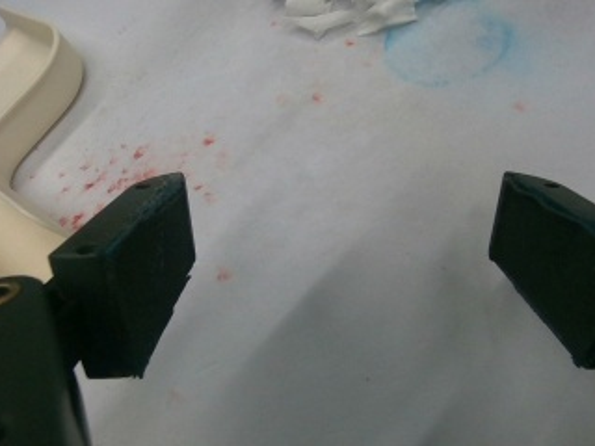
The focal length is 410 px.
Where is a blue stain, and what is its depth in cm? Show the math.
Location: (443, 51)
Edges: (385, 43), (512, 43)
Span in the image = 512 - 385 = 127 px
Real span ≈ 4.5 cm
Depth = focal length × real span / span in the image = 410 × 4.5 / 127 = 14.5 cm
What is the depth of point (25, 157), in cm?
18.7
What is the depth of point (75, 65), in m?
0.19
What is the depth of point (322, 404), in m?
0.11
